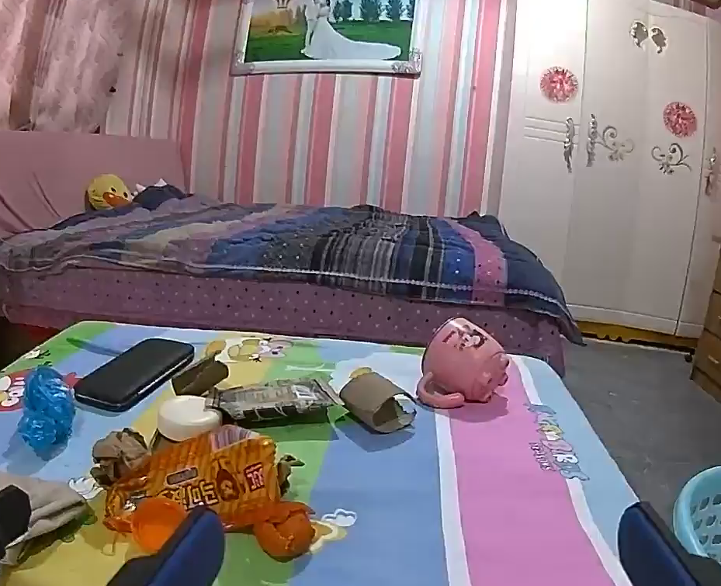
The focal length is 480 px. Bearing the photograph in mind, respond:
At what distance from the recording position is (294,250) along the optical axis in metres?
1.35

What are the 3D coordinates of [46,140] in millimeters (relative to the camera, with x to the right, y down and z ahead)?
(-1595, -827, 1953)

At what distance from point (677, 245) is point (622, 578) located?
107.42 inches

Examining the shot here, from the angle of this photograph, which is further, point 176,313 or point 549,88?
point 549,88

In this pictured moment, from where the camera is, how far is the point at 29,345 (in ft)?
4.99

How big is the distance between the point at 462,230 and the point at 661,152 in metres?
1.44

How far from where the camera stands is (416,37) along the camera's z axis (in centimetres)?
292.2

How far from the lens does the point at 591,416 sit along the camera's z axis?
5.009 ft

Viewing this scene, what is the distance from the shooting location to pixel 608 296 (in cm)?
247.7

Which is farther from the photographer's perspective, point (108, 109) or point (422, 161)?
point (422, 161)

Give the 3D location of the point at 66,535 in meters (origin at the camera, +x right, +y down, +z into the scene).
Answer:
(-0.210, 0.153, 0.253)

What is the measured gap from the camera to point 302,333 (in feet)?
4.32

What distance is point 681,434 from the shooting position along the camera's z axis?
1.40 metres

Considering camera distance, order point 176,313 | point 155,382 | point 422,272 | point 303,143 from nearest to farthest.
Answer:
1. point 155,382
2. point 422,272
3. point 176,313
4. point 303,143

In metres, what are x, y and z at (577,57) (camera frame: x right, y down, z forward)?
(1.149, -1.375, 2.256)

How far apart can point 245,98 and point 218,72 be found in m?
0.33

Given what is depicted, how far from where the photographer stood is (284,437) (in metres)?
0.40

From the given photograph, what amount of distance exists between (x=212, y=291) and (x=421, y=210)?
209.7 centimetres

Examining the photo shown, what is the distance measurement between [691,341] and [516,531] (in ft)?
9.31

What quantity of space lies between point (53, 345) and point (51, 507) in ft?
1.35

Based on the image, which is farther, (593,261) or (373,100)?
(373,100)

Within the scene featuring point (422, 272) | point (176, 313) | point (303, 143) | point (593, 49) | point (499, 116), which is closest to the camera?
point (422, 272)

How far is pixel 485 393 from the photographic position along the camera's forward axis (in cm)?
47.9
